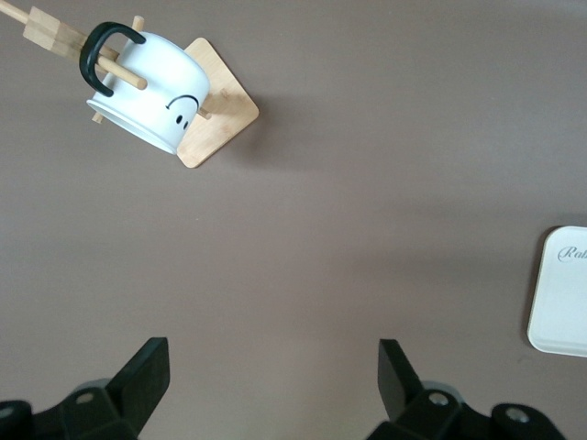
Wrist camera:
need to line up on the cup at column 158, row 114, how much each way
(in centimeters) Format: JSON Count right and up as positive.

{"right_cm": -11.7, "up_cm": 14.8}

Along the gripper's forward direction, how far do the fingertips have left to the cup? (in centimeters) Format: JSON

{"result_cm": 17.4}

